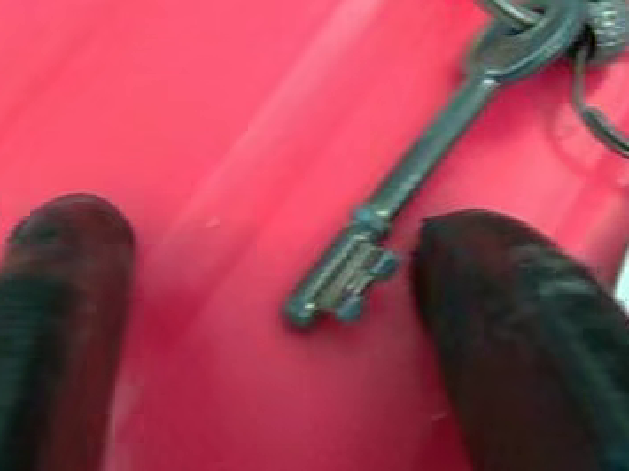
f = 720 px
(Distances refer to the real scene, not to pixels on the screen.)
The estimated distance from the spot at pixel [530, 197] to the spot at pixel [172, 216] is 5.4 centimetres.
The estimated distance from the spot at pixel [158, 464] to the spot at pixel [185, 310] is 2.2 centimetres.
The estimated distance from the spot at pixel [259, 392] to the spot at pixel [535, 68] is 6.4 centimetres.
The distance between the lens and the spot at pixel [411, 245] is 10.9 centimetres.
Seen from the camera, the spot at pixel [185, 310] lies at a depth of 10.4 centimetres.
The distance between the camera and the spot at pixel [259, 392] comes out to 10.3 centimetres.
